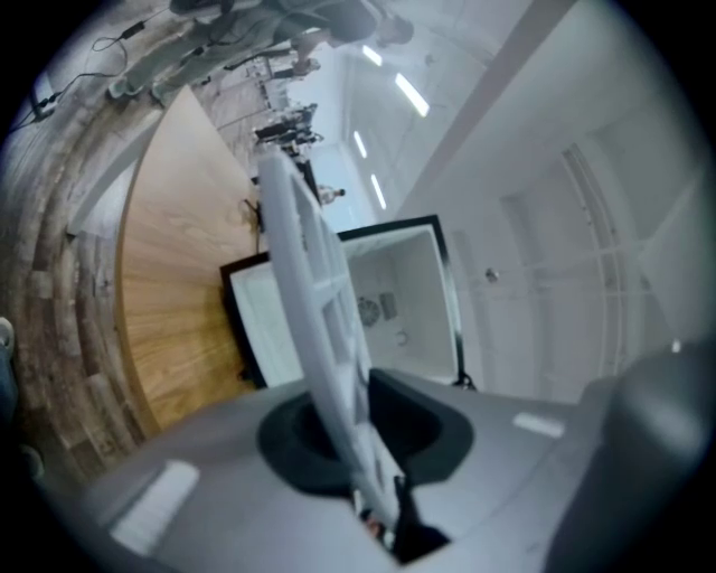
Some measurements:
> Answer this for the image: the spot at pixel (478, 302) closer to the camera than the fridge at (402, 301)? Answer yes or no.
No
